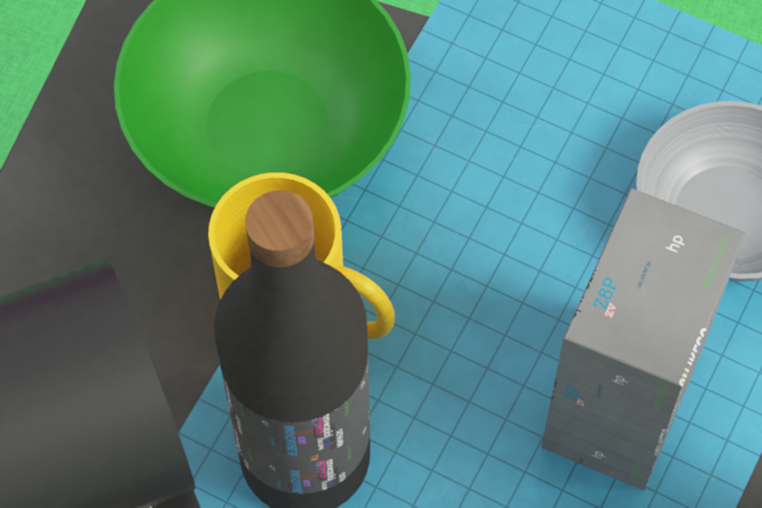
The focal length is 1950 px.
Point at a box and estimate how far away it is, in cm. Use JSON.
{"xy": [638, 336], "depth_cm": 99.1}
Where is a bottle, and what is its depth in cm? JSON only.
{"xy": [294, 363], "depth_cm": 93.8}
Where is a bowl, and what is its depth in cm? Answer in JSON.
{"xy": [261, 91], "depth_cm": 123.7}
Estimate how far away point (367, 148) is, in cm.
119.4
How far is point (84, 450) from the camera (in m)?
0.795
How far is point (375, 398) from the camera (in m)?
1.151
